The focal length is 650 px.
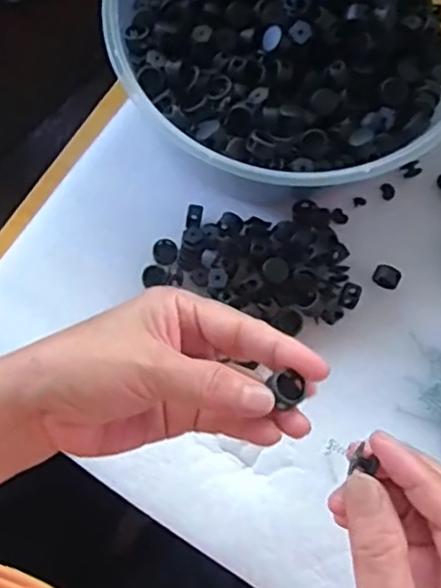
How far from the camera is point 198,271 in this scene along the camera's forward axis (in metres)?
0.46

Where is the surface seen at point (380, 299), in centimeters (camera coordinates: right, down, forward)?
(11.2, 0.4, 46.8)

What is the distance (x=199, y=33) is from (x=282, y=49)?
0.192 feet

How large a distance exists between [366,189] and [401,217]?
0.03 meters

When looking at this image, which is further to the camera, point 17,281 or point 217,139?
point 17,281

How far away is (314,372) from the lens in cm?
30.6

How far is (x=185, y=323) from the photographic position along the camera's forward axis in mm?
320

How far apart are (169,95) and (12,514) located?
1.063ft

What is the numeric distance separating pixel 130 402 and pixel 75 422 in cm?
3.2

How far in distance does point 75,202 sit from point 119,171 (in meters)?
0.04

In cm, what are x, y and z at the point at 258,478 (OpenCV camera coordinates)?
(2.4, 12.3, 43.6)

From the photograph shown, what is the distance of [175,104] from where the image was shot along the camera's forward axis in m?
0.42

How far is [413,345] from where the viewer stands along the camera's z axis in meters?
0.46

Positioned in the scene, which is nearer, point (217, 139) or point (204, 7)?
point (217, 139)

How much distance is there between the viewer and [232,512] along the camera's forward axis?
0.43 metres

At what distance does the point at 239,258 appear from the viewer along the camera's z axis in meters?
0.46

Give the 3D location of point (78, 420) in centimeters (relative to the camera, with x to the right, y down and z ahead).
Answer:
(-6.8, 6.0, 30.6)

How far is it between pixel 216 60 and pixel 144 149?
8.6cm

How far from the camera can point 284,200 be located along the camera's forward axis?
18.48 inches

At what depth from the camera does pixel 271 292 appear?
17.54 inches
